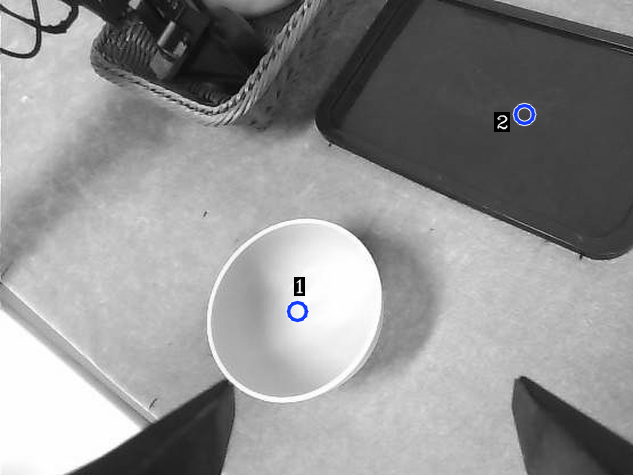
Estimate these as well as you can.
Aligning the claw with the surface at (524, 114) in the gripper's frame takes eleven centimetres to the right and four centimetres up.
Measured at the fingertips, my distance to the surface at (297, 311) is twenty-seven centimetres.
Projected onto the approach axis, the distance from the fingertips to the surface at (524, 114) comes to twenty-nine centimetres.
